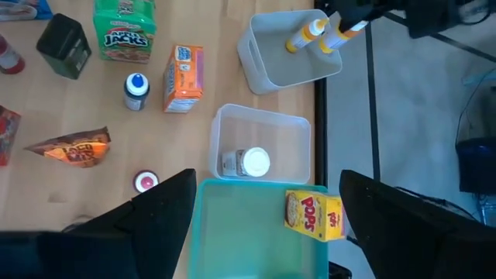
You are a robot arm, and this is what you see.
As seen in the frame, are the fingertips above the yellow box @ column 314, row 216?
Yes
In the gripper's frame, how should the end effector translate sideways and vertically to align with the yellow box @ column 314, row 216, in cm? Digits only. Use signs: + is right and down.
10.5, 22.3
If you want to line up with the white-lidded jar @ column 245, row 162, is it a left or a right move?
left
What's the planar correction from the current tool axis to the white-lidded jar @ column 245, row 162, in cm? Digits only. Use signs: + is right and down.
-1.4, 11.0
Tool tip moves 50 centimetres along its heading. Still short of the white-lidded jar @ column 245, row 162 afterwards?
No
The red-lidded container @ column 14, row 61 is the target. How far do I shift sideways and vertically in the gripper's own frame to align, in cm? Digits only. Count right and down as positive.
-32.5, -3.3
